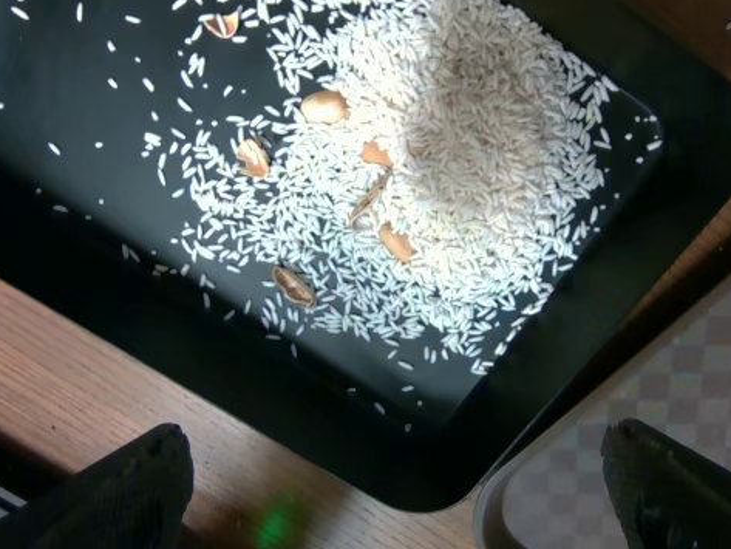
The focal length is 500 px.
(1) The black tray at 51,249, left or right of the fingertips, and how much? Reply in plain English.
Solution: Seen from the wrist camera, the black tray at 51,249 is offset from the fingertips by 14.0cm to the left.
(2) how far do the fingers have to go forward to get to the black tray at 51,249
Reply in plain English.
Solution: Depth-wise, along the approach, the black tray at 51,249 lies in front of the fingers by 11.7cm.
